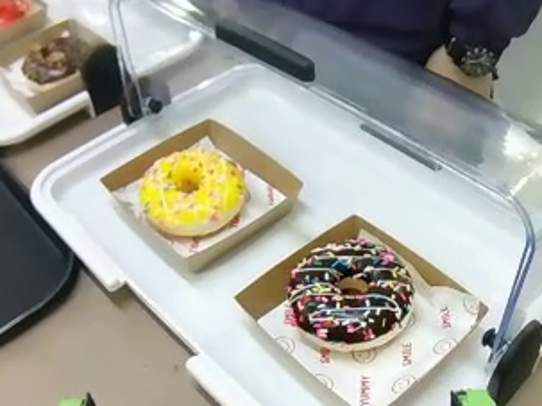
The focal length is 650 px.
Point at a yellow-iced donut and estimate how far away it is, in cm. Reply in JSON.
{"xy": [194, 190], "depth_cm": 57.8}
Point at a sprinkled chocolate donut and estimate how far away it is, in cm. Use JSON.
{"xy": [353, 290], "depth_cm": 47.9}
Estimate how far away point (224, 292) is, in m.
0.515
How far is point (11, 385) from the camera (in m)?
0.454
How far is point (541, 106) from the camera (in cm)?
222.7
